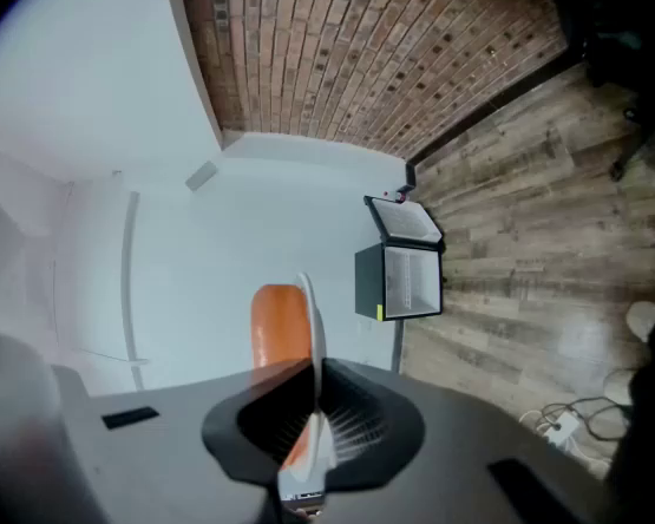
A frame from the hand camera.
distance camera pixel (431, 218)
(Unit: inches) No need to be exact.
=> roughly 45 in
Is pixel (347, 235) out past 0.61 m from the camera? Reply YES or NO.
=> YES
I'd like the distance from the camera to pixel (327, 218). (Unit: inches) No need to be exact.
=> roughly 48 in
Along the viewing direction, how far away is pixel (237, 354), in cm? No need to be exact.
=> roughly 102 cm
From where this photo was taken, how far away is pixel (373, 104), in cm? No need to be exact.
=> roughly 77 cm
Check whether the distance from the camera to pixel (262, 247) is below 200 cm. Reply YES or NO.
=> YES
